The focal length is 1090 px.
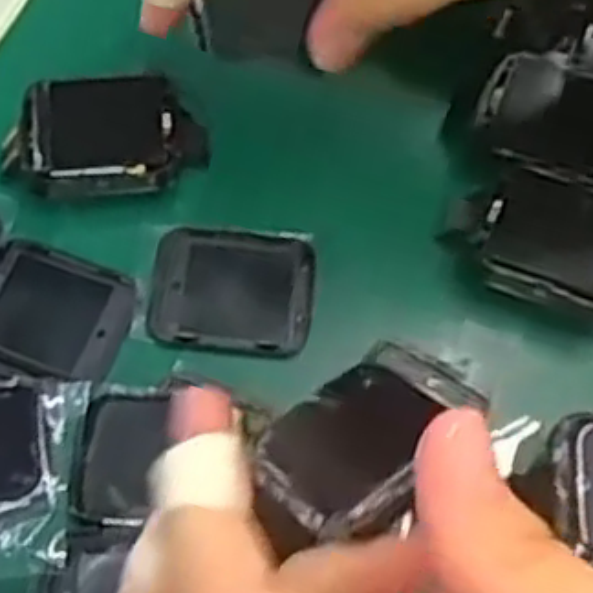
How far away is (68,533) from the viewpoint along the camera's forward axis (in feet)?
0.784

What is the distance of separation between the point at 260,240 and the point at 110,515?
0.271 feet

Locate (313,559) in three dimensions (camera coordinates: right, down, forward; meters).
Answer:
(0.003, 0.047, 0.195)

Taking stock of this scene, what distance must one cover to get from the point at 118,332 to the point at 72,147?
0.160ft

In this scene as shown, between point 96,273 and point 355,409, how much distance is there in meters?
0.078

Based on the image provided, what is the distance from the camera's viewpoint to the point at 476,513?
0.170m

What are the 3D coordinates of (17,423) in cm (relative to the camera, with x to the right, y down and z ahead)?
(-6.5, 3.0, 24.8)

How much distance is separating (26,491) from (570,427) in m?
0.122

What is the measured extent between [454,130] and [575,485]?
0.119m

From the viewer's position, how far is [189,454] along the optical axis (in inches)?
6.61

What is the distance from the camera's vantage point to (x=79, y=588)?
0.757 ft

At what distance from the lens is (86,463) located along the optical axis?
24.5 centimetres

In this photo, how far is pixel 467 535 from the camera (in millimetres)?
168

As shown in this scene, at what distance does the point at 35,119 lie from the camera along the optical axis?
10.90 inches

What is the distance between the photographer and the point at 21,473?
0.241 meters

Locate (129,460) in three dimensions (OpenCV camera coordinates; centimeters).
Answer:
(-3.9, 3.8, 24.7)

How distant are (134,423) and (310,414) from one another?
42mm

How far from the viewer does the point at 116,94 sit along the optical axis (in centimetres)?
28.2
